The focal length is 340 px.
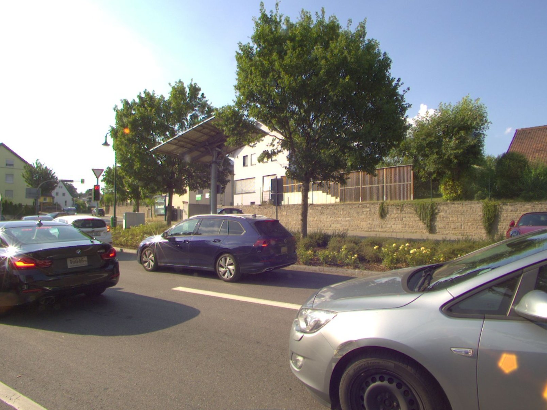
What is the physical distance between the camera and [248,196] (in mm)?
42203

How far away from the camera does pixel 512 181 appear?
1936 centimetres

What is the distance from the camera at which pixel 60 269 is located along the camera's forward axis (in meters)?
4.84

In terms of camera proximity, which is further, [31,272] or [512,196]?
[512,196]

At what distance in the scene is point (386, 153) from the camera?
10348 millimetres

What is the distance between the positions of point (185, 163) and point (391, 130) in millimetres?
11849

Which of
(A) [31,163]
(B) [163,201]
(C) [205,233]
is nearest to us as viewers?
(C) [205,233]

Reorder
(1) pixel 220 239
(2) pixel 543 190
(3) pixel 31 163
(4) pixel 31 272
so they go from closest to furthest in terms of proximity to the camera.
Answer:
(4) pixel 31 272 < (1) pixel 220 239 < (2) pixel 543 190 < (3) pixel 31 163

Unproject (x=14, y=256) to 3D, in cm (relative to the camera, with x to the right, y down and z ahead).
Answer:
(-366, 70, 461)

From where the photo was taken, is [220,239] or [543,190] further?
[543,190]

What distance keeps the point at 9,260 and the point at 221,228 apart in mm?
4003

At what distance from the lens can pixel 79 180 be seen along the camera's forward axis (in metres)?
51.1

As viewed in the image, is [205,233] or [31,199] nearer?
[205,233]

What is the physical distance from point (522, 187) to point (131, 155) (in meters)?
21.1

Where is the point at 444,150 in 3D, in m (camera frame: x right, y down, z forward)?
(9.77, -2.97, 19.62)

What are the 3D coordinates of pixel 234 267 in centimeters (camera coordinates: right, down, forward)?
(-84, 130, 722)

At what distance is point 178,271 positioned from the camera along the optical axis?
8.83m

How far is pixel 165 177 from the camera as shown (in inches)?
695

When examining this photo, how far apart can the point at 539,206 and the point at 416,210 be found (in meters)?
6.17

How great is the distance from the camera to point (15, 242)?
480 cm

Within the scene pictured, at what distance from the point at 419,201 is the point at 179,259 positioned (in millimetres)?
19695

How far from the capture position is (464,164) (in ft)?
69.2

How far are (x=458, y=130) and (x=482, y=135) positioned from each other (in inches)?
91.0
